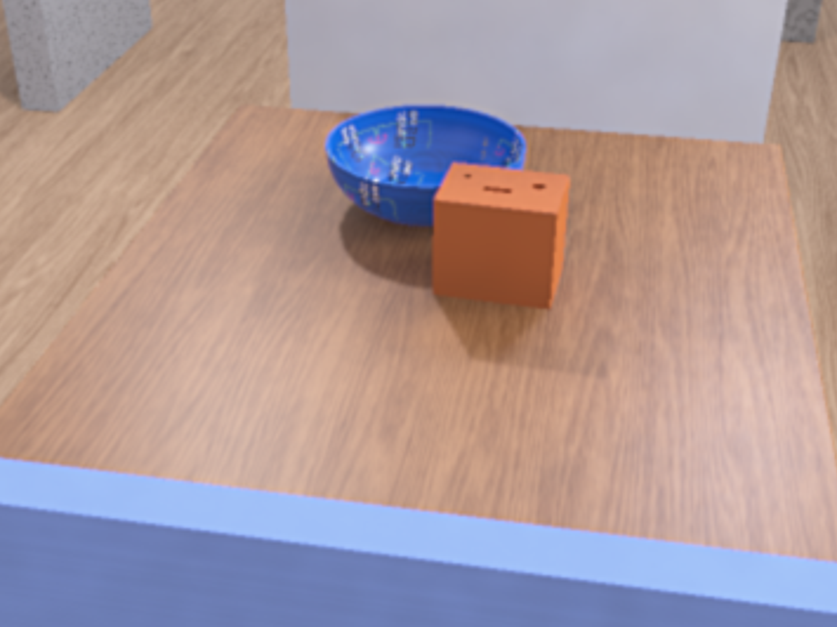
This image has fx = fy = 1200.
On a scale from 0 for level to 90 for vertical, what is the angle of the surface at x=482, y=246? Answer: 90 deg
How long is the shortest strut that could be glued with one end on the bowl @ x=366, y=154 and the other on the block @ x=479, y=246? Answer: 0.6 centimetres
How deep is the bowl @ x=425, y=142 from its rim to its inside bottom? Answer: 4.9 centimetres
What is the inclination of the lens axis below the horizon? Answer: 32 deg
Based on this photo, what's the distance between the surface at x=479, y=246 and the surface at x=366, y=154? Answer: 22.1 centimetres
